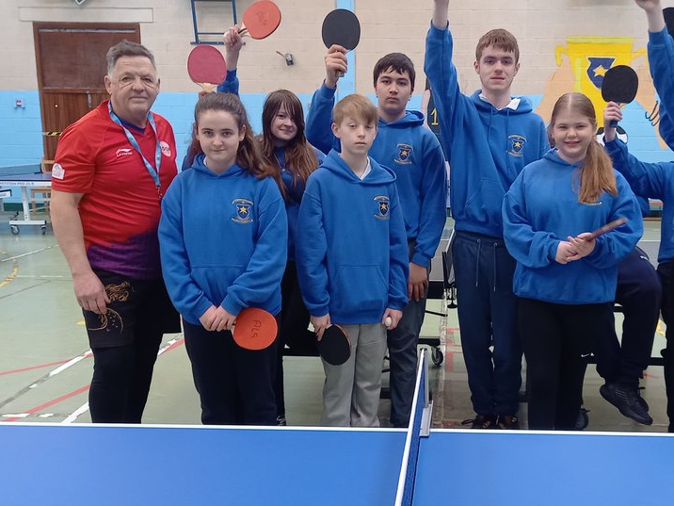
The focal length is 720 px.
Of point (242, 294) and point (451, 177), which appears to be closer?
point (242, 294)

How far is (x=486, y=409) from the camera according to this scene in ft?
10.4

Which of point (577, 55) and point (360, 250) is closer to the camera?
point (360, 250)

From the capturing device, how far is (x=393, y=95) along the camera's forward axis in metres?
3.06

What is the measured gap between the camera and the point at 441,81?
9.85 feet

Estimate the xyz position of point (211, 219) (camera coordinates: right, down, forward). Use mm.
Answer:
(-429, -115, 2574)

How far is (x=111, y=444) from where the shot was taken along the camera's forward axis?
1684mm

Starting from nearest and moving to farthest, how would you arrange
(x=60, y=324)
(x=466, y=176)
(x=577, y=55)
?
(x=466, y=176), (x=60, y=324), (x=577, y=55)

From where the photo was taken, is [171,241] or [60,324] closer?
[171,241]

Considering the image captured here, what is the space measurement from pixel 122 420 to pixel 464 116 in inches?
72.9

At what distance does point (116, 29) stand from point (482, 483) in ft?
35.9

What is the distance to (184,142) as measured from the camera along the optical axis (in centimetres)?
1102

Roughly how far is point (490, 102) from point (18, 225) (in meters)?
8.43

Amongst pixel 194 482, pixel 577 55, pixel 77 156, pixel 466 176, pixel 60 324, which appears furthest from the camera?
pixel 577 55

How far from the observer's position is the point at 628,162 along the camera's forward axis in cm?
323

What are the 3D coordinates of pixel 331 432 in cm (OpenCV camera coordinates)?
(-1, 43, 172)

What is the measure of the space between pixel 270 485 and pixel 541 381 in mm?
1576

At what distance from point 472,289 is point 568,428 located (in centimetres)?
71

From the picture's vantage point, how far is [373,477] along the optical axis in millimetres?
1452

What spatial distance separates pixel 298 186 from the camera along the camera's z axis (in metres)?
3.02

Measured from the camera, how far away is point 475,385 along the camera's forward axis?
3145mm

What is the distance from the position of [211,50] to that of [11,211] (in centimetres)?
989

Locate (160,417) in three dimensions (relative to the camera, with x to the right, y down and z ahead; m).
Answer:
(-0.86, 0.81, 3.62)
